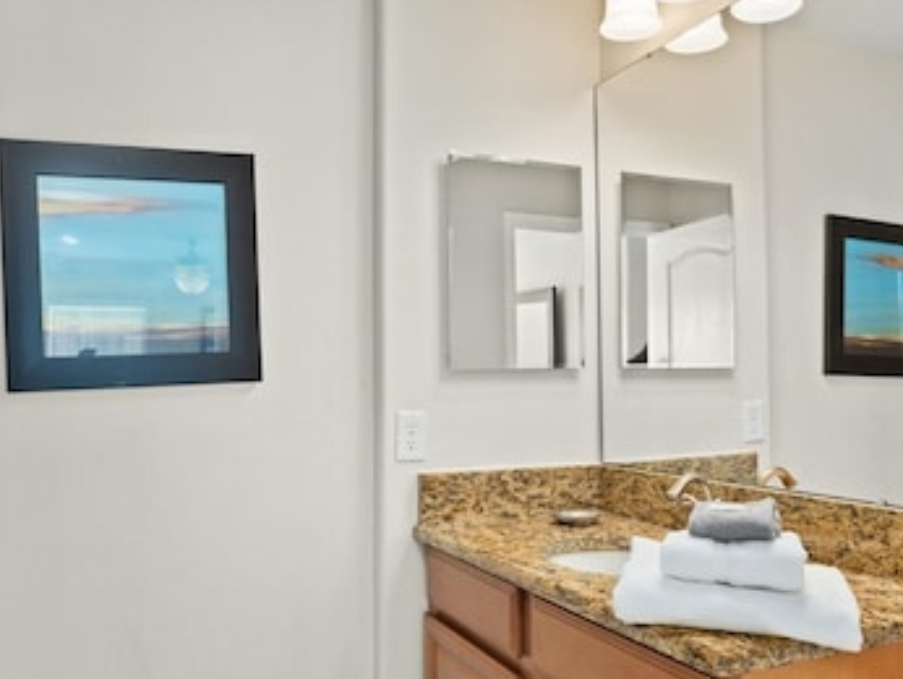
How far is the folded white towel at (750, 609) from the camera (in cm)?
120.4
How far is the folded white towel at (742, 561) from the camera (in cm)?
123.9
